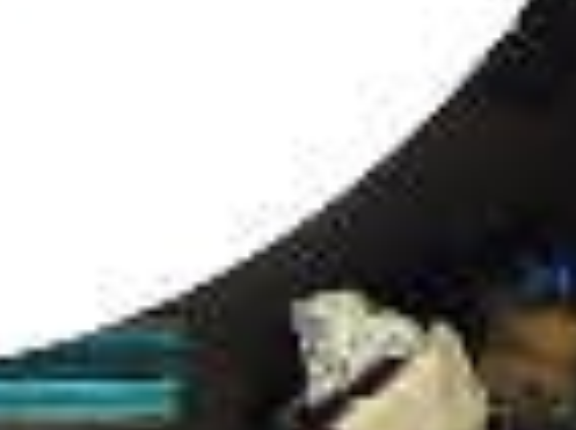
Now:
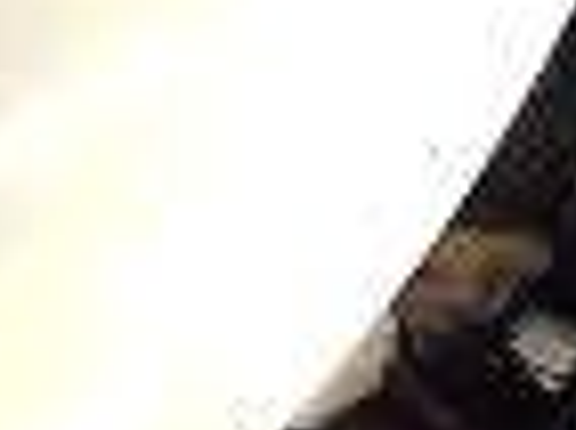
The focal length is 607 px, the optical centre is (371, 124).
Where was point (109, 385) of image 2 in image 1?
[178, 90]
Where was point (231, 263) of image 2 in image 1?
[264, 44]
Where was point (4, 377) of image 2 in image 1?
[128, 46]
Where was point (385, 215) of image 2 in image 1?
[375, 70]
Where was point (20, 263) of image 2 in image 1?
out of view
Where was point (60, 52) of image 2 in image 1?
out of view
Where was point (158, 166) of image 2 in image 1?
out of view
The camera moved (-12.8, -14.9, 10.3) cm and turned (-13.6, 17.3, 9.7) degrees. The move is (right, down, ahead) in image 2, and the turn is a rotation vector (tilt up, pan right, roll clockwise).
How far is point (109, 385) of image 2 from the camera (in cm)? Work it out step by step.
Match in image 1: (178, 90)
Lens distortion: too large to triangulate
Estimated depth: about 17.5 cm
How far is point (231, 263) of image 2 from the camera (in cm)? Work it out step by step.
Match in image 1: (264, 44)
Lens distortion: small
With the camera's turn undone = (264, 44) rotated by (13.6, -17.3, -9.7) degrees = (15, -89)
Shift in y = -89 - 263 = -352 px
Pixels from centre = -89 - 124 = -213 px
Depth = (focal length * move down - pixels from centre * move ahead) / shift = (607 * (-14.9) - (-213) * 10.3) / (-352) = (-9044.3 - (-2193.9)) / (-352) = -6850.4 / (-352) = 19.5 cm
